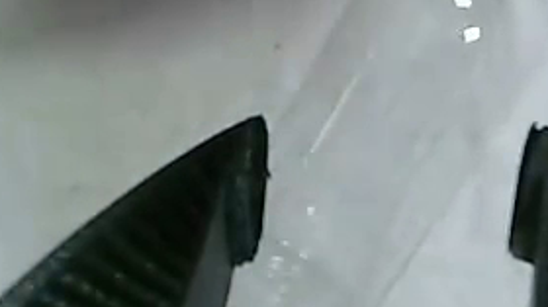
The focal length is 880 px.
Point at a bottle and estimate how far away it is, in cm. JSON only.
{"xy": [425, 63], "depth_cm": 21.4}
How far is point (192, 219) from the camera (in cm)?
11.5
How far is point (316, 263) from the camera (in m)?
0.227
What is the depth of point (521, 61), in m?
0.208
